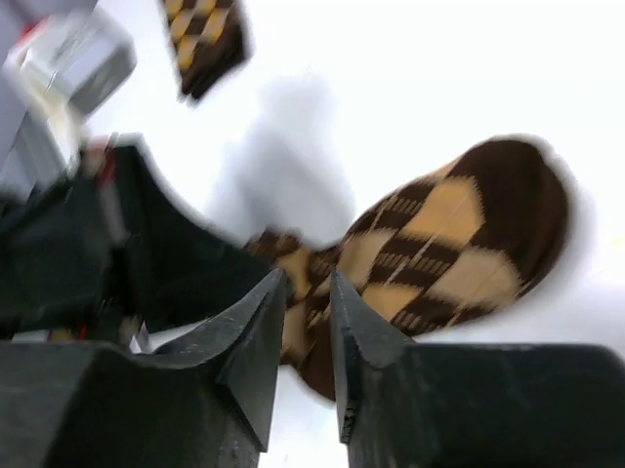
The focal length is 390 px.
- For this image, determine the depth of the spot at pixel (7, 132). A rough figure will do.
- About 21 inches
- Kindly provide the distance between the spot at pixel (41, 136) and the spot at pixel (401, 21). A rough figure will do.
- About 20 inches
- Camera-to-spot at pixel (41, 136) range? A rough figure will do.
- About 20 inches
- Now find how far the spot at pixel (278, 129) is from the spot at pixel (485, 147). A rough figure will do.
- About 6 inches
